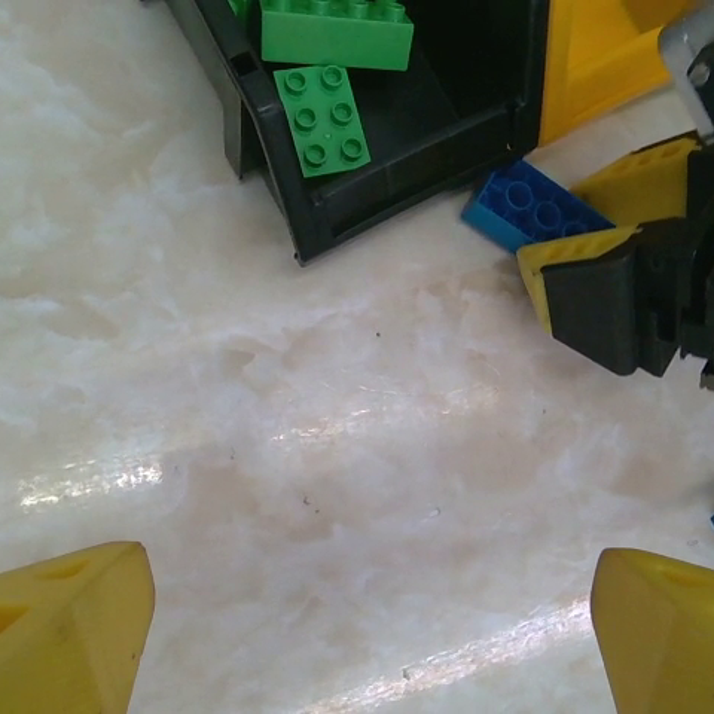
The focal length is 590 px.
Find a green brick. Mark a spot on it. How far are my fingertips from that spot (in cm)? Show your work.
Where the fingertips would meet: at (373, 575), depth ≈ 9.4 cm
Green brick: at (345, 33), depth ≈ 24.2 cm
Ahead = object depth - fingertip depth = 24.2 - 9.4 = 14.8 cm
Right of the fingertips ≈ -1.0 cm
Down from the fingertips ≈ -17.1 cm
Distance = √(ahead² + right² + down²) = √(14.8² + (-1.0)² + (-17.1)²) = 22.6 cm
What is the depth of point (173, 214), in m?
0.251
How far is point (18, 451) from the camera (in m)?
0.228
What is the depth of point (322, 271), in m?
0.263
